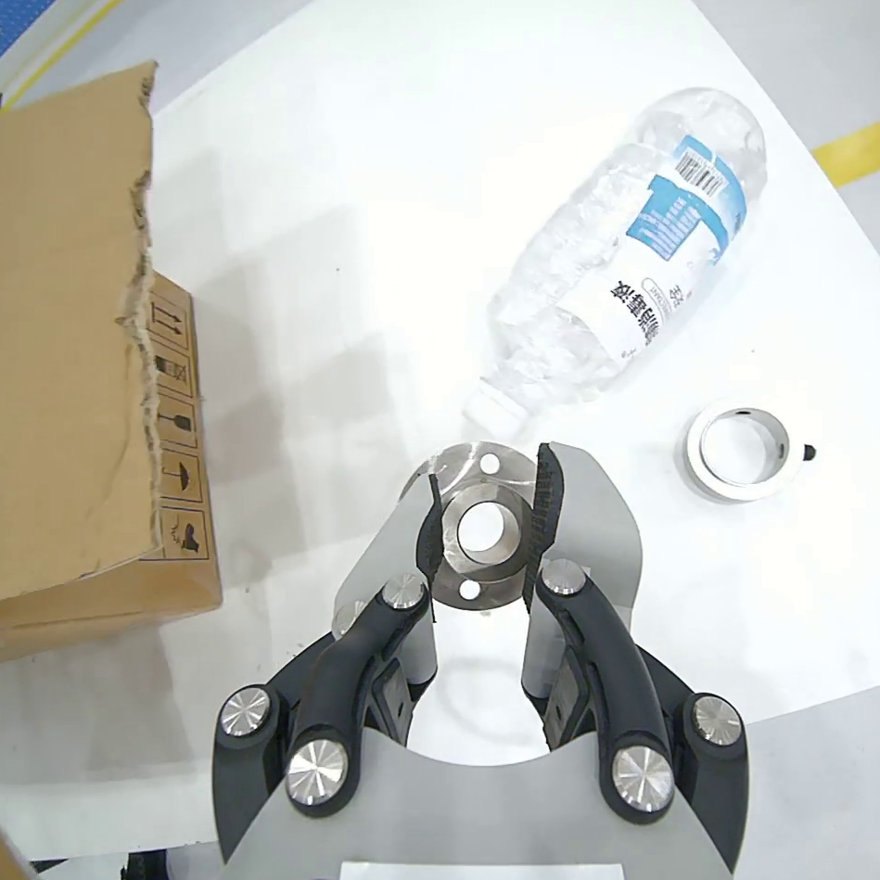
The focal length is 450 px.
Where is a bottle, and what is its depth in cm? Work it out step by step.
Location: (634, 266)
Edge pixels: (479, 424), (753, 115)
Span in pixels = sqrt((753 - 479)^2 + (424 - 115)^2) = 413 px
True span ≈ 18.4 cm
Distance = focal length * true span / span in pixels = 450 * 18.4 / 413 = 20.0 cm
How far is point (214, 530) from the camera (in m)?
0.288
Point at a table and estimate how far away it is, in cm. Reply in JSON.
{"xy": [860, 550], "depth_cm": 19.2}
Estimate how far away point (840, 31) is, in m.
0.830
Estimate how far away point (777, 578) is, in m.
0.200
